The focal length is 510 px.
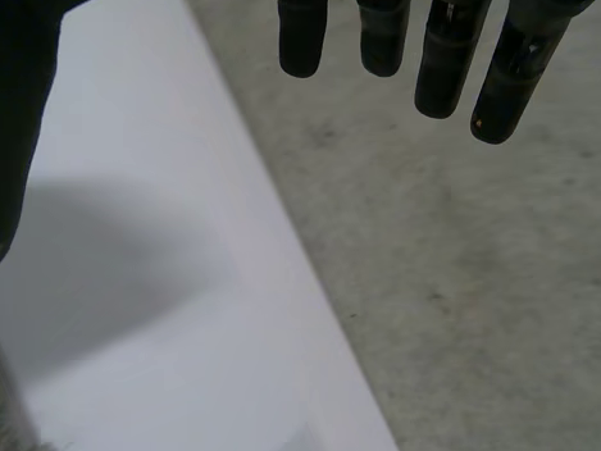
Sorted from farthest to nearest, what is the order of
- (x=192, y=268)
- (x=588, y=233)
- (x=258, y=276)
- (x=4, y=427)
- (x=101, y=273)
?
(x=588, y=233) → (x=258, y=276) → (x=192, y=268) → (x=101, y=273) → (x=4, y=427)

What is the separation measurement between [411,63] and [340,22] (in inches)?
3.33

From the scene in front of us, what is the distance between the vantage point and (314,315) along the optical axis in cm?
49.2

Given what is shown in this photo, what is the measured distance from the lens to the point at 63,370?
193 mm

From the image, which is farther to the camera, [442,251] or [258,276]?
[442,251]

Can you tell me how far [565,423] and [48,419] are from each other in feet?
1.637

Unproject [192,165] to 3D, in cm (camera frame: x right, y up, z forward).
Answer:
(-8.3, 4.5, 38.7)

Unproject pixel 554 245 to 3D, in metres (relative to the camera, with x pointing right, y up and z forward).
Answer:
(0.242, -0.019, 0.489)

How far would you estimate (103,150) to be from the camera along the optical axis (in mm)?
285

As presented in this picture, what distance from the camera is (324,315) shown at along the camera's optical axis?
0.522 metres

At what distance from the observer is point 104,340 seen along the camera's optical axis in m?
0.220

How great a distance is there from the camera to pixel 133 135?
0.325 m

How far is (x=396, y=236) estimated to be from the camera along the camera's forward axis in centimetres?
52.9

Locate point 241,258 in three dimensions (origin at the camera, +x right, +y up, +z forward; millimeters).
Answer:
(-46, -26, 392)

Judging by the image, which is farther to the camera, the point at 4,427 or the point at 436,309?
the point at 436,309

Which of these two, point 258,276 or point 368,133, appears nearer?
point 258,276

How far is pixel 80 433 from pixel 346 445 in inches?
11.14

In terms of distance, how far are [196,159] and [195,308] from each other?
0.142 metres

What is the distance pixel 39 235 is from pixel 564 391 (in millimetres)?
497

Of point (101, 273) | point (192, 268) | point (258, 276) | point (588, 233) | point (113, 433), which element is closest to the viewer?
point (113, 433)

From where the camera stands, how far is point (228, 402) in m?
0.286

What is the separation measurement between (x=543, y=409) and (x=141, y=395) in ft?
1.434

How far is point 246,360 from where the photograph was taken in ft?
1.079
